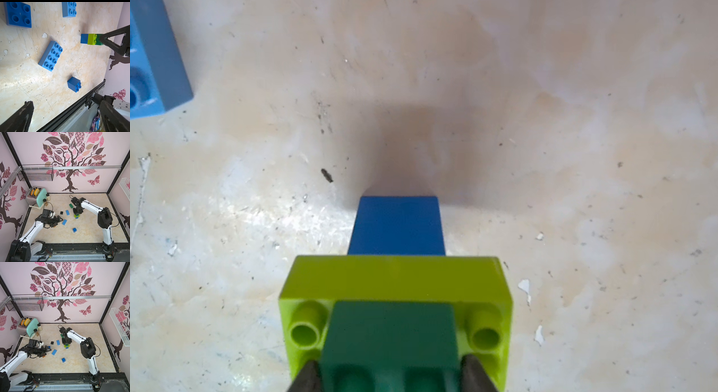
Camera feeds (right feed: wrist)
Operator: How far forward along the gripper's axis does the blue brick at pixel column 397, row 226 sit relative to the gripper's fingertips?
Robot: 52 millimetres
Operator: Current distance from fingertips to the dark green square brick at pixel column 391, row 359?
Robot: 15 millimetres
